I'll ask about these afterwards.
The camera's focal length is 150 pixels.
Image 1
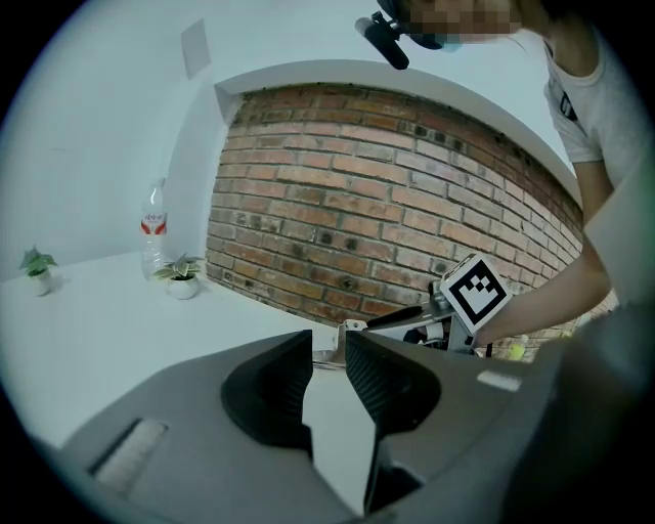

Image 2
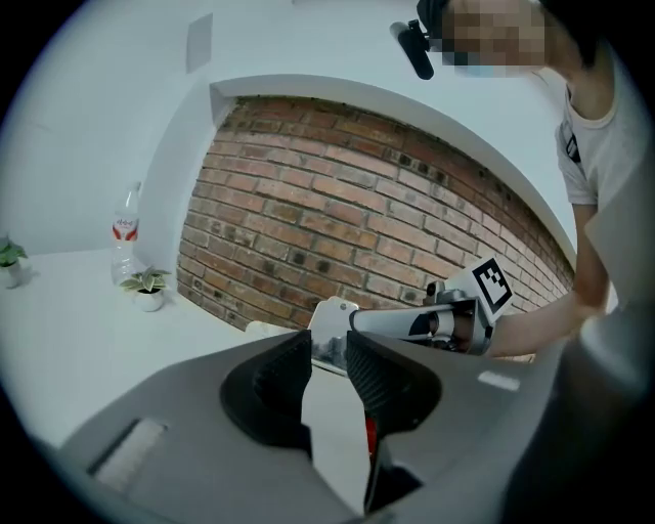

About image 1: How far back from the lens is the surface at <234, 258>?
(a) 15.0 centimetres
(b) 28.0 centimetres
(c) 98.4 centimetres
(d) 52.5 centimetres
(d) 52.5 centimetres

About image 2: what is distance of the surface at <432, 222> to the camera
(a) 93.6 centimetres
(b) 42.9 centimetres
(b) 42.9 centimetres

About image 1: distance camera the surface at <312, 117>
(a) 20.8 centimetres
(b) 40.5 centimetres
(b) 40.5 centimetres

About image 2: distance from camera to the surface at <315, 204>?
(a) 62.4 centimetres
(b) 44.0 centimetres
(b) 44.0 centimetres

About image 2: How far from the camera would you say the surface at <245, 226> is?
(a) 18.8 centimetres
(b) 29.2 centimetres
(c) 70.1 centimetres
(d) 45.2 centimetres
(d) 45.2 centimetres

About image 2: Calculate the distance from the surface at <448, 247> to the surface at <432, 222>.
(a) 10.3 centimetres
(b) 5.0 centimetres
(a) 10.3 centimetres

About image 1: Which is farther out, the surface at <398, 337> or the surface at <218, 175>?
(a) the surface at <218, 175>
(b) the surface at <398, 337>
(a) the surface at <218, 175>

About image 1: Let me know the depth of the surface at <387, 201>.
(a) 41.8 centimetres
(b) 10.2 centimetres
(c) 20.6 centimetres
(a) 41.8 centimetres

